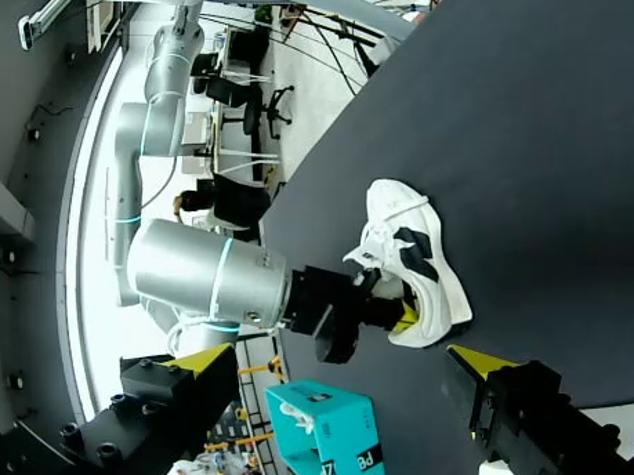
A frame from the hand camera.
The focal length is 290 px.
Q: Which sits closer to the camera, point <246, 61> or point <195, 245>, in this frame?
A: The nearer one is point <195, 245>.
Q: Out of point <568, 391> and point <488, 32>, which one is the farther away?
A: Point <488, 32>.
Q: Tell me the distance between point <195, 245> and point <221, 43>. Measure in mm.
A: I'd say 5091 millimeters.
